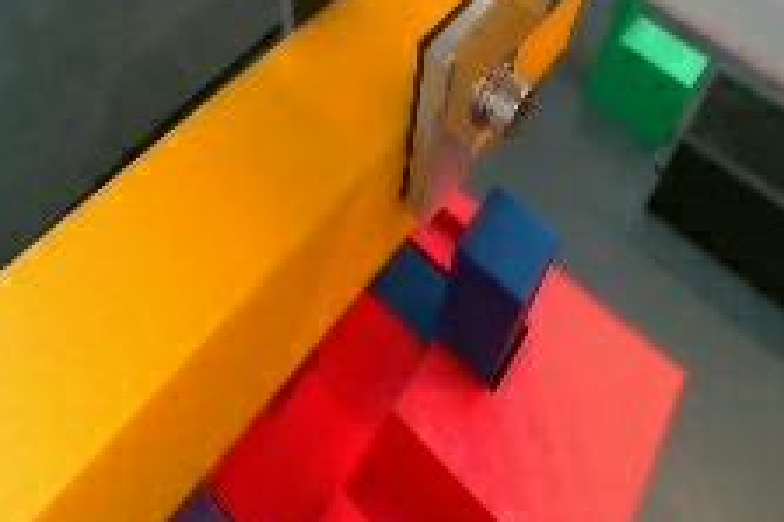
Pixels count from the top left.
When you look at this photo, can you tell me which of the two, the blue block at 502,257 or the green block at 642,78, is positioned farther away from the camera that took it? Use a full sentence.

Between the green block at 642,78 and the blue block at 502,257, the one that lies farther from the camera is the green block.

